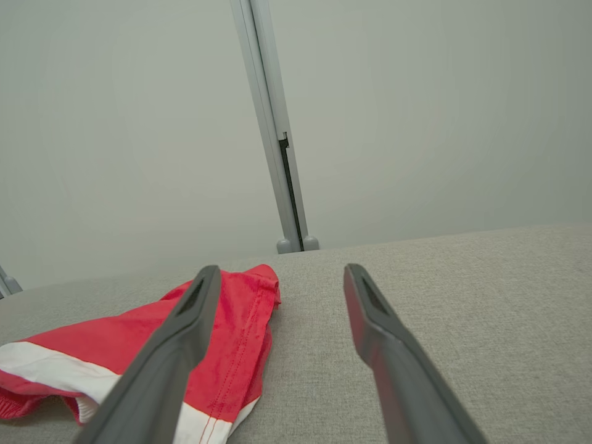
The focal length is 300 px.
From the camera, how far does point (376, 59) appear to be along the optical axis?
0.613m

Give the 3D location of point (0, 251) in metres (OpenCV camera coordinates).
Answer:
(-0.932, 0.095, 0.878)

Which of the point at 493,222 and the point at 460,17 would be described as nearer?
the point at 460,17

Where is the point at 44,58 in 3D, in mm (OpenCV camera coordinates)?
(-585, -380, 649)

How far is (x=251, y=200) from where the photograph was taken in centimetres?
75.6

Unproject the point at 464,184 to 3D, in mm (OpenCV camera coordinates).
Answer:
(371, -82, 695)

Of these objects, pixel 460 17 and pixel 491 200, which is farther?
pixel 491 200

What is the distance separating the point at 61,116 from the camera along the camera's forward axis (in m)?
0.699

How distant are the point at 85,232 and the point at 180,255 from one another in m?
0.286

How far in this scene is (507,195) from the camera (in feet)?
2.285

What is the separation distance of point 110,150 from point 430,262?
752 mm

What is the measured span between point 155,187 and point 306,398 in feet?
2.261

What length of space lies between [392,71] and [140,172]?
624 mm

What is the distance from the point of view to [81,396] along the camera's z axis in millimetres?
203

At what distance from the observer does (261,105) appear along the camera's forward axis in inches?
26.26

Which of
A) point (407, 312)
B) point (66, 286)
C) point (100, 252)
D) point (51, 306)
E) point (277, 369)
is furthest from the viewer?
point (100, 252)

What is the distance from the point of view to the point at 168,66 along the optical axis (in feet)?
2.115

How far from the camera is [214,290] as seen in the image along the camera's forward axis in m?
0.095

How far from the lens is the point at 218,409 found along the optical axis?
0.194 m

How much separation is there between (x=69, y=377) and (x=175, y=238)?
0.635m

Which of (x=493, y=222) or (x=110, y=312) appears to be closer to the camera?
(x=110, y=312)

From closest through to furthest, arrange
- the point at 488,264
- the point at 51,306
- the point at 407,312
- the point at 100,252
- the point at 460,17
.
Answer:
1. the point at 407,312
2. the point at 488,264
3. the point at 51,306
4. the point at 460,17
5. the point at 100,252

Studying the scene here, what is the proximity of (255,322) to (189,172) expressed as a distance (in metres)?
0.579
